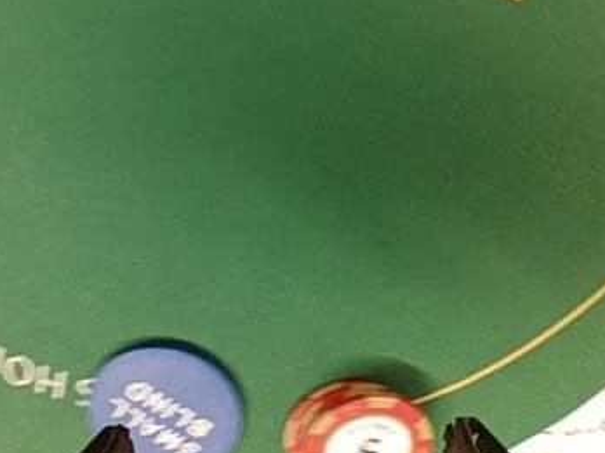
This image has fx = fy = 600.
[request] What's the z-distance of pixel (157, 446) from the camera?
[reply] About 7.0 inches
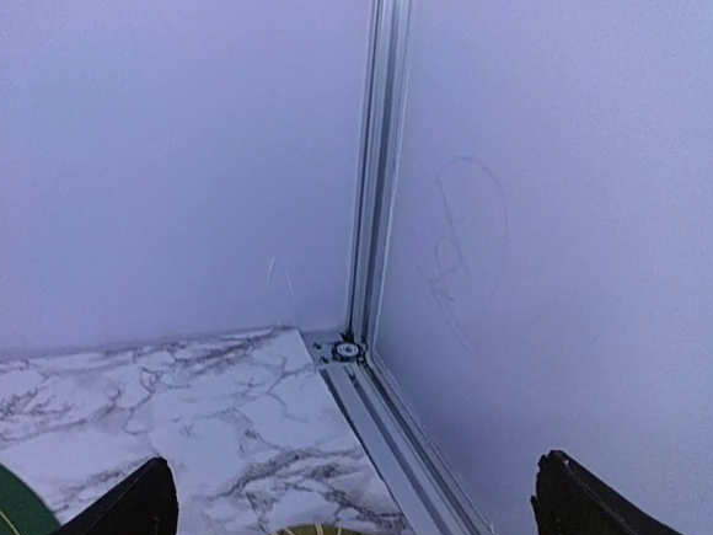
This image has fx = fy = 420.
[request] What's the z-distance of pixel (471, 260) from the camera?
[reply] About 13.4 inches
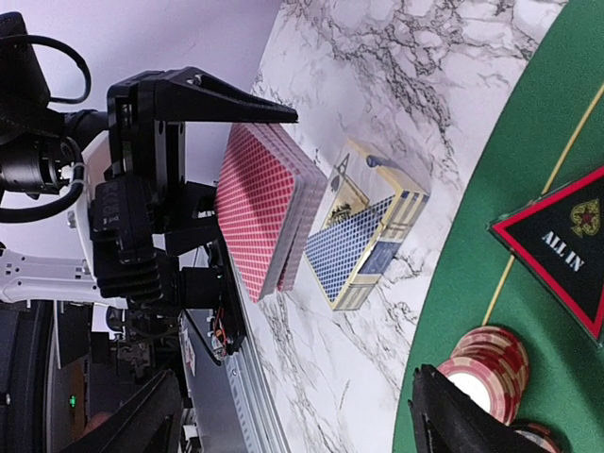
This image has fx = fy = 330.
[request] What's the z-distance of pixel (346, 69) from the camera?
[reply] About 9.3 inches
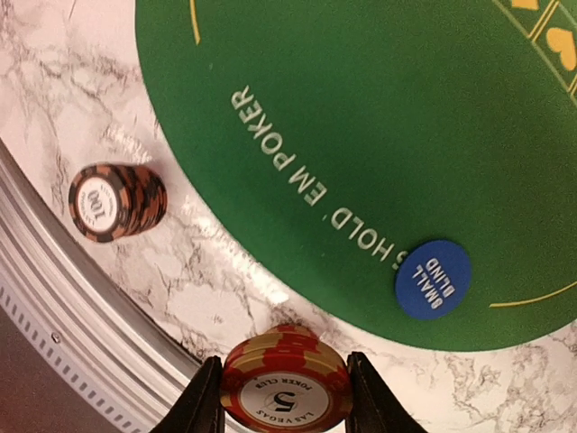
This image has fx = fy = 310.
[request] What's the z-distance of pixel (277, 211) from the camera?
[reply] About 6.4 inches
